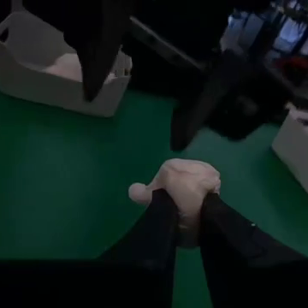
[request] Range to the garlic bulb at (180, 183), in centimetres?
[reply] 10.4
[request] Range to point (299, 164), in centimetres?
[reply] 49.7
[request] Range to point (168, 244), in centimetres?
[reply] 6.7
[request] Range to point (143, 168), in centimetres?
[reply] 39.6
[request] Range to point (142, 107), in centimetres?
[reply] 52.3
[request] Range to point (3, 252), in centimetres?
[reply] 25.0
